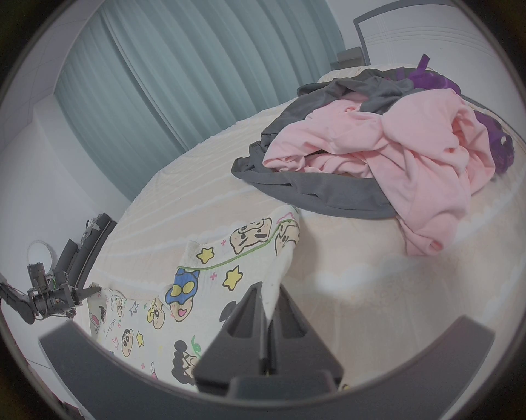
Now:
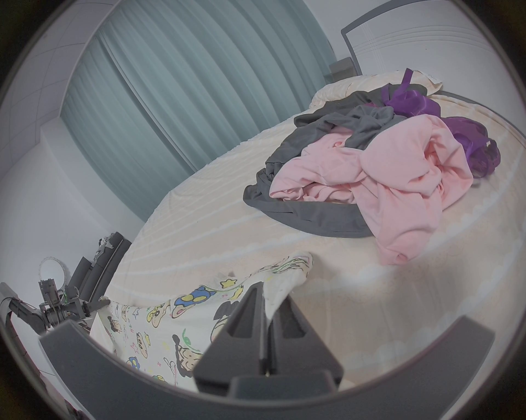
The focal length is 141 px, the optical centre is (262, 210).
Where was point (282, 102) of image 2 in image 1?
[284, 84]
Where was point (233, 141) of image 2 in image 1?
[228, 121]
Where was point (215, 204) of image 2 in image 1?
[201, 179]
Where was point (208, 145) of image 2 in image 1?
[203, 125]
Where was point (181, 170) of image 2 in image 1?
[174, 149]
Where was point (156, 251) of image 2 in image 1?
[136, 231]
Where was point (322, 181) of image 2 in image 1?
[330, 148]
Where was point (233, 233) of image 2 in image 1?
[217, 210]
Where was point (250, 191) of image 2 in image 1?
[241, 164]
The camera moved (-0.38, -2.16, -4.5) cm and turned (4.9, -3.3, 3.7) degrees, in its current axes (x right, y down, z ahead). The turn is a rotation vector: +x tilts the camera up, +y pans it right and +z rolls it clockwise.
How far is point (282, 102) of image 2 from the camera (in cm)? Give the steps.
In image 1: (284, 84)
Lens distortion: too large to triangulate
Depth by eye ≈ 104.0 cm
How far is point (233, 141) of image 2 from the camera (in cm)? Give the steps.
In image 1: (228, 121)
Lens distortion: too large to triangulate
Depth by eye ≈ 125.7 cm
